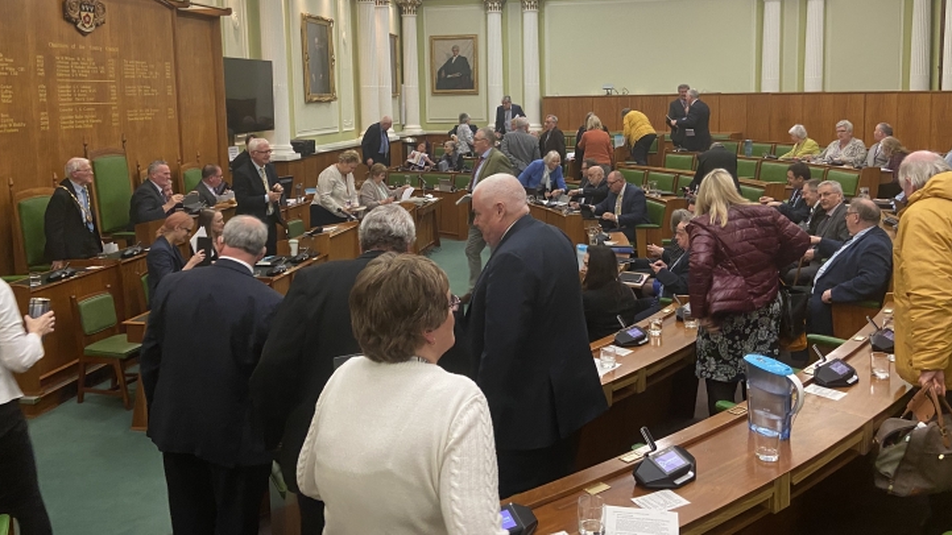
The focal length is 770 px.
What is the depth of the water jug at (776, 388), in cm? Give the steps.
Endpoints: (773, 358), (780, 439)
Physical size: about 32.2 cm
Size in the image = sqrt((780 - 773)^2 + (439 - 358)^2) = 81 px
Depth = focal length * physical size / size in the image = 770 * 32.2 / 81 = 306.1 cm
